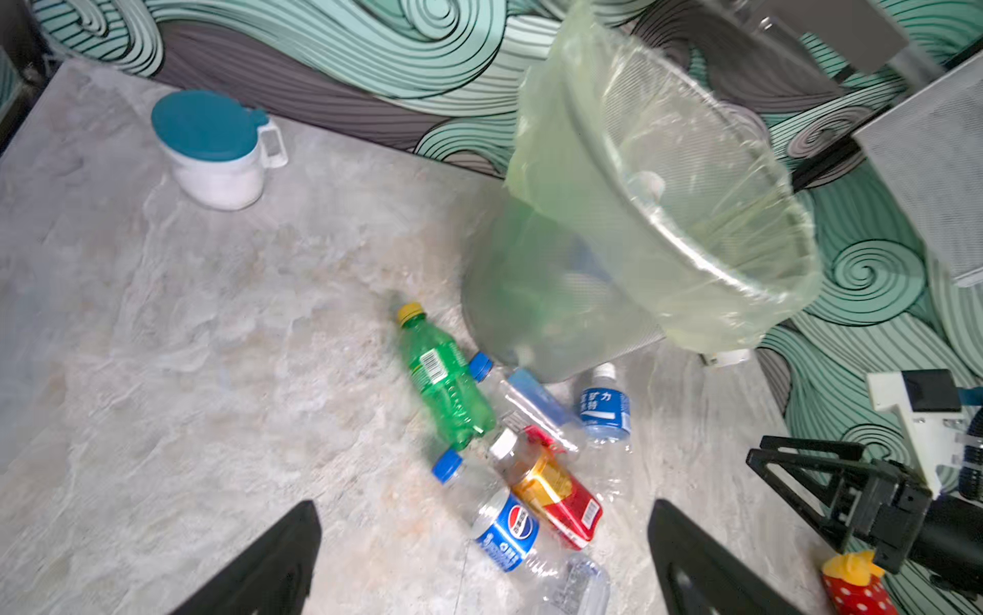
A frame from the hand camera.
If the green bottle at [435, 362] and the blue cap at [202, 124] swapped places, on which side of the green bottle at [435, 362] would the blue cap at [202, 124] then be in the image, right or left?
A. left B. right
B

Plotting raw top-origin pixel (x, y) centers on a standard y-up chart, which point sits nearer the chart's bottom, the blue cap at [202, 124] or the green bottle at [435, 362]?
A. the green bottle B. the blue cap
B

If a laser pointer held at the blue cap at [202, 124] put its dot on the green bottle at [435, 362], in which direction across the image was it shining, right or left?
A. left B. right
B

